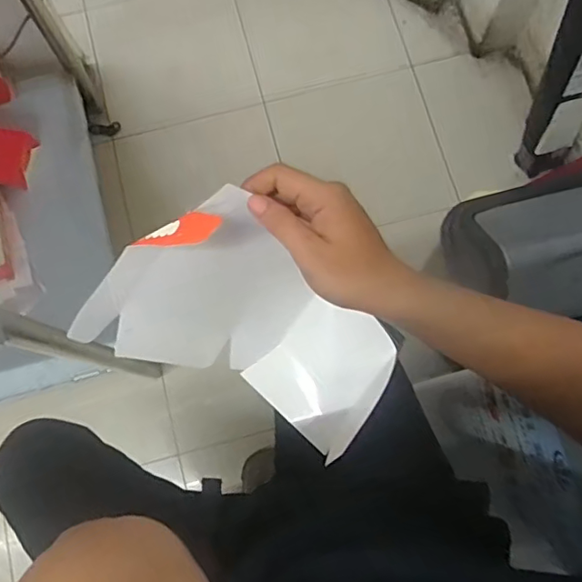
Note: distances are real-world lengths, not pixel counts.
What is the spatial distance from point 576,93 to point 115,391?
47.42 inches

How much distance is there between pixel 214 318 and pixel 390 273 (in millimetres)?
171

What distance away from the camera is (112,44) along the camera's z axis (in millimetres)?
1512

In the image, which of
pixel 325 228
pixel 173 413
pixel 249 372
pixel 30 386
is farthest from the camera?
pixel 173 413

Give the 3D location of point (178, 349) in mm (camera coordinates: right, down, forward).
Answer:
(-98, 51, 478)

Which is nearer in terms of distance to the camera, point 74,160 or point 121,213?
point 74,160

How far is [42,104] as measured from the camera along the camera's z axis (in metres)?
1.18

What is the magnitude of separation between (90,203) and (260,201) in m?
0.97

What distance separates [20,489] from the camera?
655 millimetres

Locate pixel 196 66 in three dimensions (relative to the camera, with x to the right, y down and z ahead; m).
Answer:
(-0.259, -0.618, 1.509)

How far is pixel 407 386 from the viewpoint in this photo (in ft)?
2.10

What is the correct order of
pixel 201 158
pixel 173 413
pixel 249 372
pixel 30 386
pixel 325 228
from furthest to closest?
pixel 201 158
pixel 173 413
pixel 30 386
pixel 249 372
pixel 325 228

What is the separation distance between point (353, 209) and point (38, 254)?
101.2 cm

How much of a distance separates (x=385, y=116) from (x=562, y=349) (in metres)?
1.19

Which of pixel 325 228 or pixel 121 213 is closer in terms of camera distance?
pixel 325 228

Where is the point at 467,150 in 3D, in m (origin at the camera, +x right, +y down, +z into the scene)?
(0.446, -0.354, 1.379)

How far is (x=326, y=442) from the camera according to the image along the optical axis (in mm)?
496

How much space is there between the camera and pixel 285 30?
1455mm

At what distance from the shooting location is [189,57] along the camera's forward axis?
4.939 ft

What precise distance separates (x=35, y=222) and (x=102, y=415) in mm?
450

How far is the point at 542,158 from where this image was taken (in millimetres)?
1326

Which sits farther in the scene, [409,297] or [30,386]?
[30,386]

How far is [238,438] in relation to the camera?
1283 mm
